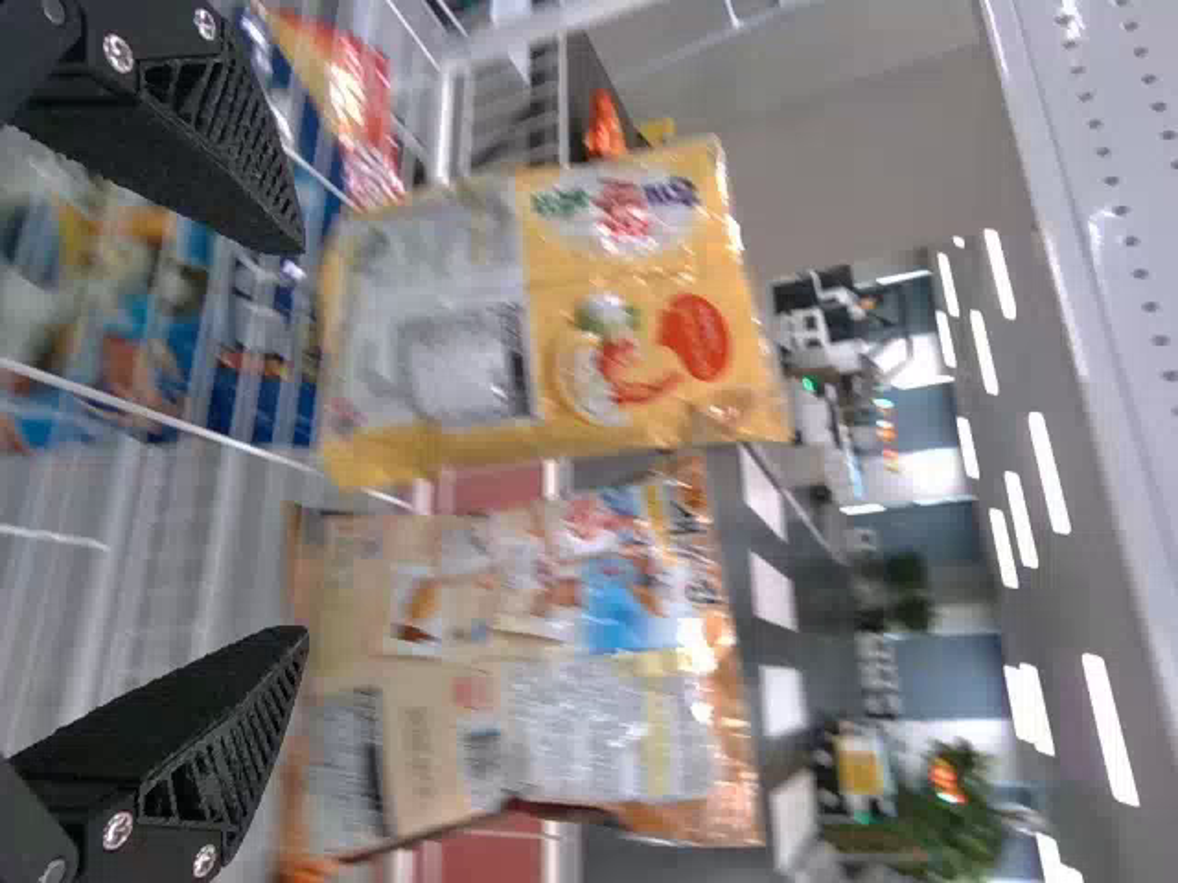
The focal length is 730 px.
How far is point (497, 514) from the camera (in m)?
0.33
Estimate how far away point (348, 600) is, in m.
0.32
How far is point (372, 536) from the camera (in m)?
0.34
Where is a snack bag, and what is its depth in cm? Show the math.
Position in the image: (534, 313)
Opposite edges: (326, 336), (747, 289)
Size in the image = √((747 − 326)² + (336 − 289)²) = 424 px
True size ≈ 21.9 cm
Distance = focal length × true size ÷ size in the image = 730 × 21.9 ÷ 424 = 37.7 cm
